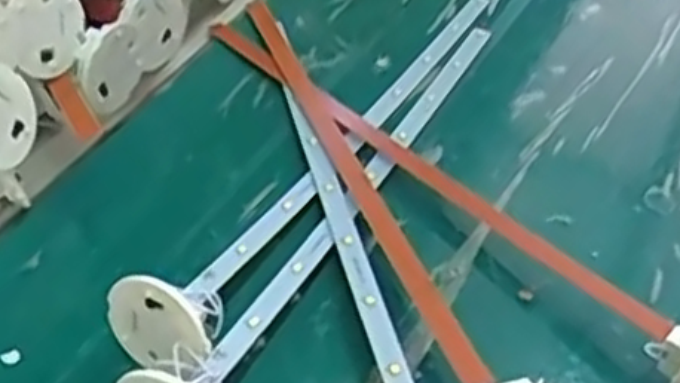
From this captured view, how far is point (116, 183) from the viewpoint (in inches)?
16.31

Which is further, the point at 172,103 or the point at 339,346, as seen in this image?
the point at 172,103

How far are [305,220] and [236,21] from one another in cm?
15.6

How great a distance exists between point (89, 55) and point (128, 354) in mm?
128

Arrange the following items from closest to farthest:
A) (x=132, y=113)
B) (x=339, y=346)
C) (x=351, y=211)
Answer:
(x=339, y=346) < (x=351, y=211) < (x=132, y=113)

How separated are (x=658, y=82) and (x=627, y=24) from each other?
53 millimetres

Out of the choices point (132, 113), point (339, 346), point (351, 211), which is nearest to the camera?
point (339, 346)

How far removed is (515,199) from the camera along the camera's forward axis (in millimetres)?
416

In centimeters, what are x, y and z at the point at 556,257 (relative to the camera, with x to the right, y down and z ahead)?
(8.1, 2.5, 37.5)

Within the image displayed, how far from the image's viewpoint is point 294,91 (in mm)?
458

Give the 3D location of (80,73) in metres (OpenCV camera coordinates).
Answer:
(-0.104, -0.047, 0.399)

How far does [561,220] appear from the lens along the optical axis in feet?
1.343

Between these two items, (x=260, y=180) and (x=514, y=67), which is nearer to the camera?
(x=260, y=180)

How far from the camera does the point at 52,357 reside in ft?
1.130

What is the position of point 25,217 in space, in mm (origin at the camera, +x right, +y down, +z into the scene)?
(-126, 10, 396)

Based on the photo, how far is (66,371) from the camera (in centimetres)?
33.9

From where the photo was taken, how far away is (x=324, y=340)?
36.0cm

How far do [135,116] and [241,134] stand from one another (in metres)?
0.049

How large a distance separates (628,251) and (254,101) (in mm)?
177

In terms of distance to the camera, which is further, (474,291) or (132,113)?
(132,113)

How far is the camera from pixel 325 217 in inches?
15.46

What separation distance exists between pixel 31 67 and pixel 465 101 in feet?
0.630

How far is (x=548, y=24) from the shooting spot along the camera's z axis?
50.7cm
